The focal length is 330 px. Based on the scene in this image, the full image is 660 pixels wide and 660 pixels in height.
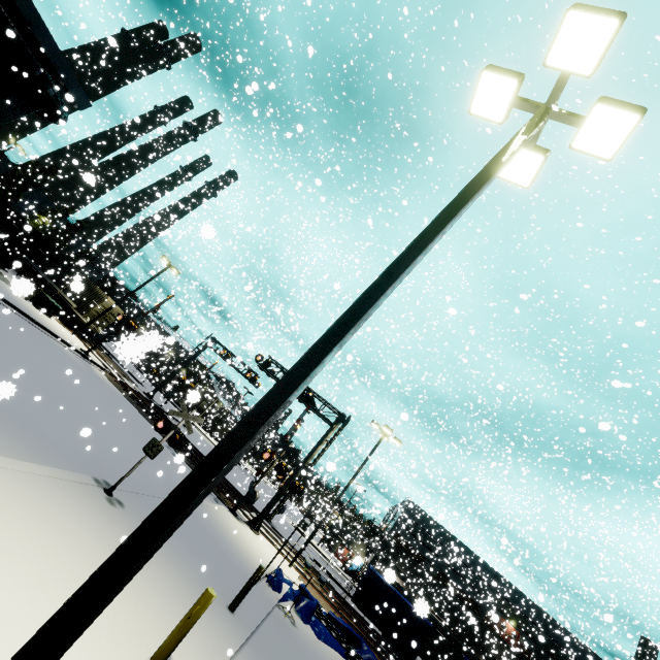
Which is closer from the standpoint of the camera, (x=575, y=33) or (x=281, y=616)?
(x=575, y=33)

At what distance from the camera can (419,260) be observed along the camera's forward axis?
12.3 feet

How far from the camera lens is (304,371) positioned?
115 inches

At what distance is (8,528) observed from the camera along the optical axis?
194 inches

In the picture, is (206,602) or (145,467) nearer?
(206,602)

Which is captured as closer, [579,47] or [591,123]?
[579,47]

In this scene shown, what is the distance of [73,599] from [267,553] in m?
18.5

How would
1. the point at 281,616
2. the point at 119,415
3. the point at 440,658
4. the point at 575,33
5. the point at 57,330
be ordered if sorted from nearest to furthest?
1. the point at 575,33
2. the point at 281,616
3. the point at 119,415
4. the point at 57,330
5. the point at 440,658

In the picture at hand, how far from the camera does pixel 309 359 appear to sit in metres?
2.99

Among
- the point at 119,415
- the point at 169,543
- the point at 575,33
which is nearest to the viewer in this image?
the point at 575,33

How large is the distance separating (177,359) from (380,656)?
56.2m

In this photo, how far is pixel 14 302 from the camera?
1945 cm

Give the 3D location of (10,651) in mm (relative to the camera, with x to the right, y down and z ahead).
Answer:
(-3425, 3447, 3541)

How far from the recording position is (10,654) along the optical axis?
3.51m

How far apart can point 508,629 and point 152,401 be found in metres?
59.4

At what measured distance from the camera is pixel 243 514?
2123 cm

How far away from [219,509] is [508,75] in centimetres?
1959

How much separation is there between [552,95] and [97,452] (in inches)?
590

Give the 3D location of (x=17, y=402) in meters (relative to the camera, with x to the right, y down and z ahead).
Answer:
(-8.93, 2.07, 9.41)

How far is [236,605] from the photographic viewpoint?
8.51m

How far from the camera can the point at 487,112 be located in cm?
580

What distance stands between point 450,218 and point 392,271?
1.13 metres

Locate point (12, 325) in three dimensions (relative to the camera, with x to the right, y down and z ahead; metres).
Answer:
(-15.48, -0.23, 16.11)
